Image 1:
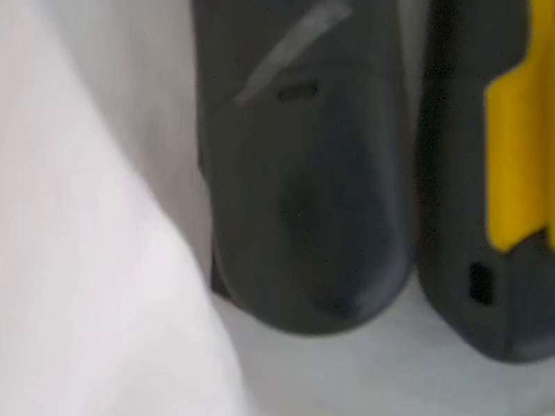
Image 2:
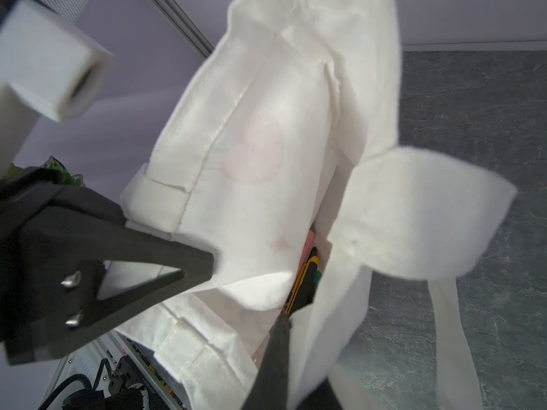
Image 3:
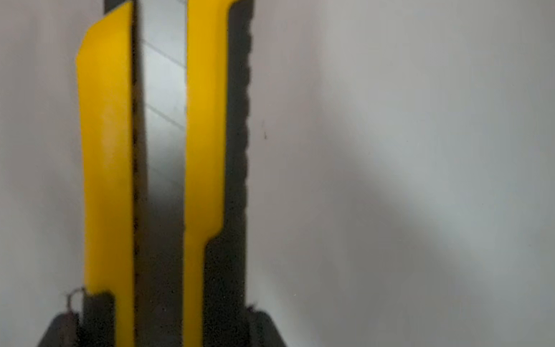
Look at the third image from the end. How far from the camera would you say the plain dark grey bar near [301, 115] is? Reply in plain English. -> Around 8.5 centimetres.
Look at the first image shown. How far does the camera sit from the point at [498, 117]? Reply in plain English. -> 9.1 centimetres.
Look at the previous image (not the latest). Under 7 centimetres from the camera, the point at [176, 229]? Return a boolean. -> False
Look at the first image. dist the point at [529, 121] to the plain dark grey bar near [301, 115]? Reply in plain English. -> Best guess: 3.4 centimetres.
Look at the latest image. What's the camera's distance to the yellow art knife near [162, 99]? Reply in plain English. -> Somewhere near 7.5 centimetres.
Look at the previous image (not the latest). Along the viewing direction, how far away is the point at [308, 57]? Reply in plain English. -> Its depth is about 12.9 centimetres.
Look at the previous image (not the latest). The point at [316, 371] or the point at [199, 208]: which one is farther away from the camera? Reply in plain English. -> I'd go with the point at [199, 208].
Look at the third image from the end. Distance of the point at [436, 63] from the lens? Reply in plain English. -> Estimated at 9.6 centimetres.
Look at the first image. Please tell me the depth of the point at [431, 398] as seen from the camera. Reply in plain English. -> The depth is 10.0 centimetres.
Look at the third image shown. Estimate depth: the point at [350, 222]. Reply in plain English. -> Estimated at 17.2 centimetres.
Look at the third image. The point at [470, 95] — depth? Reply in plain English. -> 17.3 centimetres.
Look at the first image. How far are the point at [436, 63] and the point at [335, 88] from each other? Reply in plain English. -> Straight line: 2.1 centimetres.
